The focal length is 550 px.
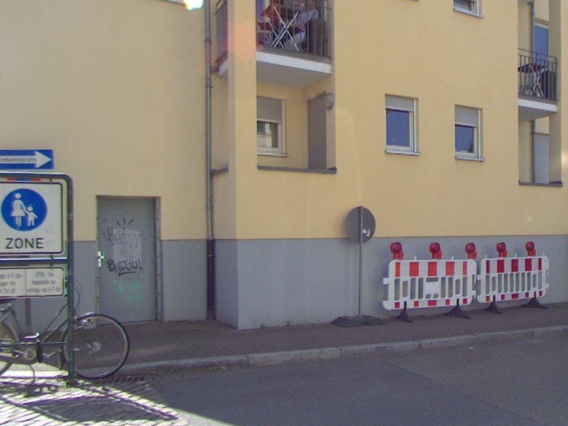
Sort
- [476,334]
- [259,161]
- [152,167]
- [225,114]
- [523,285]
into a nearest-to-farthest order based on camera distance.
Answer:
[476,334], [225,114], [152,167], [259,161], [523,285]

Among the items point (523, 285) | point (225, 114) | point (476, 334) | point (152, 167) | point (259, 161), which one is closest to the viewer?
point (476, 334)

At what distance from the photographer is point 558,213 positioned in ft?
38.1

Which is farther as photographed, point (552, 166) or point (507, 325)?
point (552, 166)

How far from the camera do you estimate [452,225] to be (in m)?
10.4

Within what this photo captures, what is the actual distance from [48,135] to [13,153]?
56cm

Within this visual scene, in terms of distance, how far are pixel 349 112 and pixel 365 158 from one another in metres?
0.82

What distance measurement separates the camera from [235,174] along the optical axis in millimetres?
8756

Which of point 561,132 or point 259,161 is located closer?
point 259,161

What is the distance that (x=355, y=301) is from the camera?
9276 millimetres

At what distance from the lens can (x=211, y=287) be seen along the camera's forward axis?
9.76 m

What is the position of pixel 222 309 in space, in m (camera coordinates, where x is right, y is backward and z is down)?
(-0.96, -9.20, 1.50)

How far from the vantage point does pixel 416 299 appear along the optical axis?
9.68m

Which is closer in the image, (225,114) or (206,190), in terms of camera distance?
(225,114)

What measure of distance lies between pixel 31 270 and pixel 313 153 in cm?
526

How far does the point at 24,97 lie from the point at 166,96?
1977 millimetres

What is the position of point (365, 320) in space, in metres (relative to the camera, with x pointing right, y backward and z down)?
(1.35, -9.06, 1.73)

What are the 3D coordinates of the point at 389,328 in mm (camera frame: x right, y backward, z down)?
(1701, -8749, 1797)

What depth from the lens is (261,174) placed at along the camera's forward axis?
8.92 m

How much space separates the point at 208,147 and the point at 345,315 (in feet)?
11.9

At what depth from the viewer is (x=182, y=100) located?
9.82m

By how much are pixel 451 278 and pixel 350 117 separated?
11.5 feet

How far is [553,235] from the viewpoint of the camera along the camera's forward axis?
11583mm
